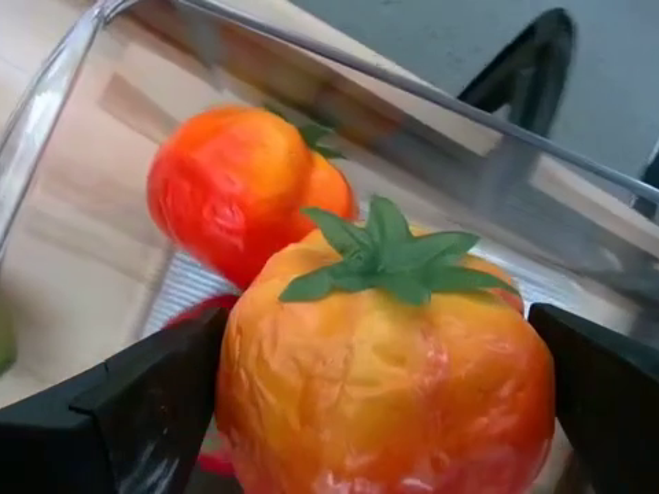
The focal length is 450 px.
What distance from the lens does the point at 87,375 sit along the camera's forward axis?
7.1cm

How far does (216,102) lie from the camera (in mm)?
224

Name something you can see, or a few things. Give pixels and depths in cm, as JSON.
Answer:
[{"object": "toy pepper", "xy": [383, 360], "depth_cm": 7.7}]

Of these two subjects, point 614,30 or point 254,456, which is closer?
point 254,456

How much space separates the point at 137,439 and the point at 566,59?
205 mm

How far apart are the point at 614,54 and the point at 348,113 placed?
121.5cm

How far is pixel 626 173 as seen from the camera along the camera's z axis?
3.596ft

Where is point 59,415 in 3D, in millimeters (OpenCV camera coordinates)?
(-35, 22, 58)

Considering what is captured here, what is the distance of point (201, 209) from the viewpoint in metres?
0.146

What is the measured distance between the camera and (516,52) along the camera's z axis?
0.226 m

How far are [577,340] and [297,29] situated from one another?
187 mm

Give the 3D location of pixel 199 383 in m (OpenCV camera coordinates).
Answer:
(-0.026, 0.027, 0.089)

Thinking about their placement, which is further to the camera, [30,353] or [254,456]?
[30,353]

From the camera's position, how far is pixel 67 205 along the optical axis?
21.7 centimetres

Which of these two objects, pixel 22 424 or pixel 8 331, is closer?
pixel 22 424

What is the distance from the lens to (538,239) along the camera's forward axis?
221 millimetres

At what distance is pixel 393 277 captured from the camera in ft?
0.293

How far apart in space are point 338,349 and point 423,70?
1.103 metres
